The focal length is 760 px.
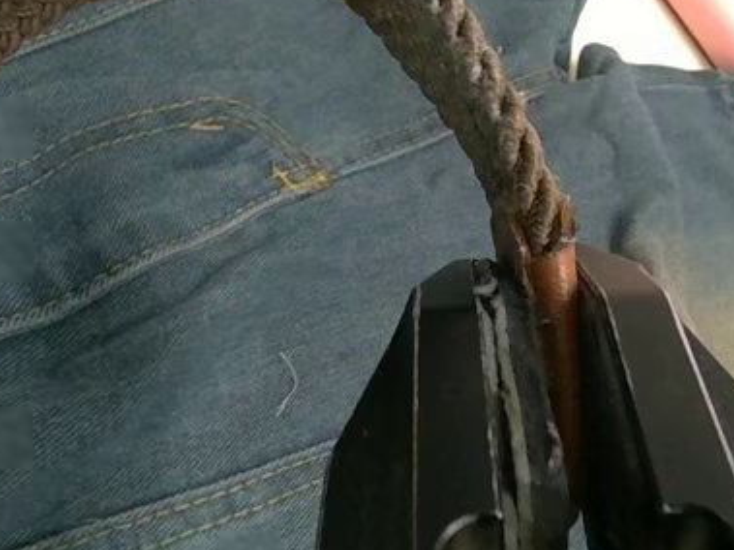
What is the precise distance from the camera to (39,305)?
192 millimetres

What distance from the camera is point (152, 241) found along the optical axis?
0.694 ft

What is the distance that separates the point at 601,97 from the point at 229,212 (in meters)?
0.181

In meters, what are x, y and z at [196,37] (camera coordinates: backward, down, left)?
(-0.250, -0.076, 0.054)

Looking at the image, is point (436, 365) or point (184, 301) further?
point (184, 301)

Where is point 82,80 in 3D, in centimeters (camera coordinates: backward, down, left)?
(-22.5, -5.5, 8.0)

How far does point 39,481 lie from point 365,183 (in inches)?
5.06

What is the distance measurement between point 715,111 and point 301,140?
26.4 centimetres

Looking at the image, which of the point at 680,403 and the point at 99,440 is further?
the point at 99,440

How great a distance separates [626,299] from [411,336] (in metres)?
0.022

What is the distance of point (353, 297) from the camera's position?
0.236m

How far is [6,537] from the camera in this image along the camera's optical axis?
6.68 inches

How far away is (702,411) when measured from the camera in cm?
6.3

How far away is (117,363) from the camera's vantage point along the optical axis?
0.641 ft

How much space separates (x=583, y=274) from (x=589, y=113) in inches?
10.07

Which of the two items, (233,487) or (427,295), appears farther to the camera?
(233,487)

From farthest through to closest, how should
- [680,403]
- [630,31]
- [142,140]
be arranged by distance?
[630,31] > [142,140] > [680,403]

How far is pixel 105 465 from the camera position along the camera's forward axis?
18.4cm

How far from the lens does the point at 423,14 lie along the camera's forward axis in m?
0.085

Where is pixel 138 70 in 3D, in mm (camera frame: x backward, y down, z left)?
(-235, -61, 67)

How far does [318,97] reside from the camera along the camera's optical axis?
0.260m

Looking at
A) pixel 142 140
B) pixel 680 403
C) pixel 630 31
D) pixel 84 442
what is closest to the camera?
pixel 680 403

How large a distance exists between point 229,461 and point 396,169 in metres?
0.114
